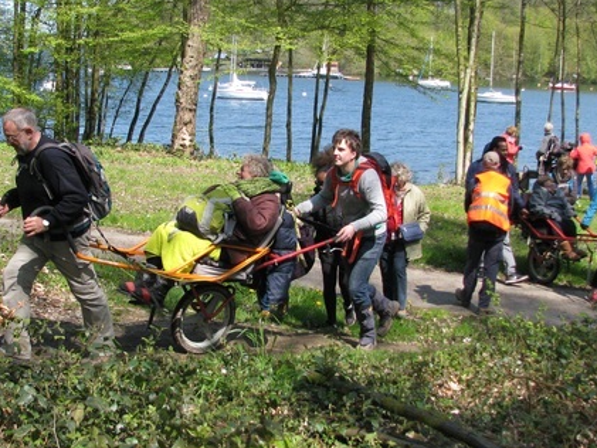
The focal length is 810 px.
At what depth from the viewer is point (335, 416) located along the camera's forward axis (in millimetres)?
4972

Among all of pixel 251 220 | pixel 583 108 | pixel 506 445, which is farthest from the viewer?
pixel 583 108

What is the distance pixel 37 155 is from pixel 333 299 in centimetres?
340

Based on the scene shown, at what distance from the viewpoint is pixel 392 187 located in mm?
7446

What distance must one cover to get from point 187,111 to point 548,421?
15895 mm

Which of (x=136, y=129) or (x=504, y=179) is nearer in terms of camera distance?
(x=504, y=179)

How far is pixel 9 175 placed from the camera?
1383 cm

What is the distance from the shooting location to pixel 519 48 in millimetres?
32972

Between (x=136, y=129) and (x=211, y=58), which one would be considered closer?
(x=211, y=58)

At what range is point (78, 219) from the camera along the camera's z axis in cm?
562

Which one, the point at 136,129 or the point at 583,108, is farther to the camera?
the point at 583,108

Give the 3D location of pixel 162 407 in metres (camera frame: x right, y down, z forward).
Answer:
(-0.65, 0.88, 3.90)

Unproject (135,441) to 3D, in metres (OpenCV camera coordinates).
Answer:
(-0.72, 0.95, 3.58)

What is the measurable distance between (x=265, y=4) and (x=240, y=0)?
2.86 ft

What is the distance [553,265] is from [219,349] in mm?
5964

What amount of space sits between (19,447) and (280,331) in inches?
153

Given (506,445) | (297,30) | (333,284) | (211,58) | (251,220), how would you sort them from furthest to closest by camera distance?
(211,58) > (297,30) > (333,284) > (251,220) > (506,445)

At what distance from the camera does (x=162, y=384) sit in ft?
14.4

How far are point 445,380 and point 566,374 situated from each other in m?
0.89

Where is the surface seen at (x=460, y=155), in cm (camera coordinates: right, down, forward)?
(476, -203, 2415)

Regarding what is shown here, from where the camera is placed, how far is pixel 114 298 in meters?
8.06

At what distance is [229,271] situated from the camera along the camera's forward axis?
638cm

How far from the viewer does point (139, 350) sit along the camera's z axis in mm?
5361
